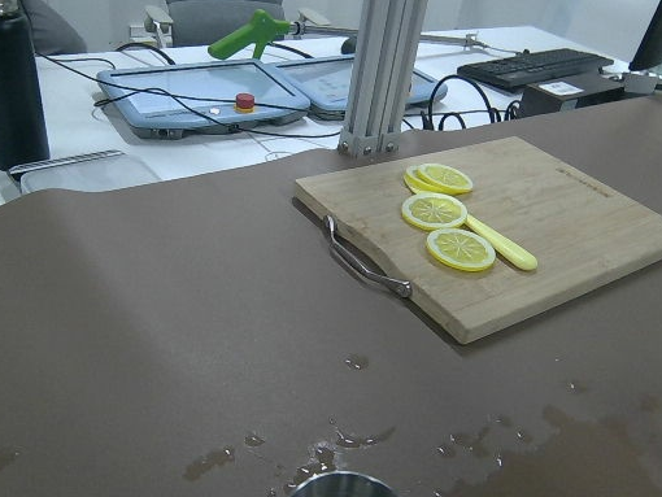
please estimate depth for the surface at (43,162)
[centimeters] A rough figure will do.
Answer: 75 centimeters.
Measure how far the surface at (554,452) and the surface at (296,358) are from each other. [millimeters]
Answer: 174 millimeters.
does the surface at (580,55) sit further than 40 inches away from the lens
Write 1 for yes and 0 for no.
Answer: 1
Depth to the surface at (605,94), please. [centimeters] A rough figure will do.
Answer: 117 centimeters.
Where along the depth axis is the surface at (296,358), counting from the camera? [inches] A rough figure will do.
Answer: 16 inches.
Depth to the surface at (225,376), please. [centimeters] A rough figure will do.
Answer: 39 centimeters.
